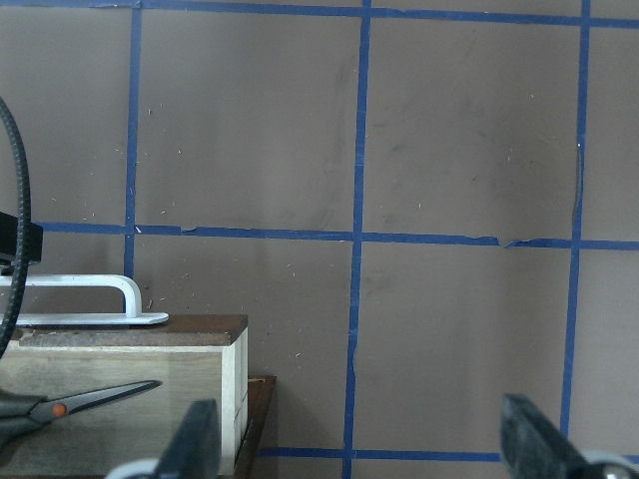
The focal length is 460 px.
What's the depth to the spot at pixel [317, 295] in m? Answer: 0.502
How much further away from here is the spot at pixel [261, 158] than the spot at pixel [261, 423] in m? Answer: 0.113
From the camera, how far is the spot at pixel [582, 420] in m? Answer: 0.510
